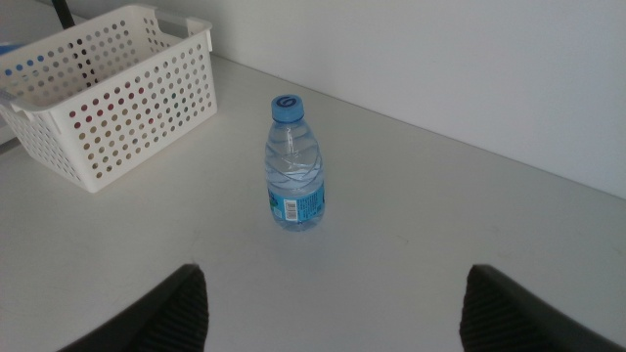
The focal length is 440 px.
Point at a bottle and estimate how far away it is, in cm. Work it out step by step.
Pixel: (294, 169)
Endpoints: (265, 162), (323, 162)
Size in the image = 323 - 265 = 58 px
True size: about 6.3 cm
Distance from the camera = focal length * true size / size in the image = 440 * 6.3 / 58 = 47.8 cm
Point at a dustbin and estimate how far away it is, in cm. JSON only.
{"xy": [109, 98], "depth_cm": 53.9}
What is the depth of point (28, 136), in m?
0.580
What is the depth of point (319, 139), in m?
0.668
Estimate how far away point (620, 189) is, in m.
0.548
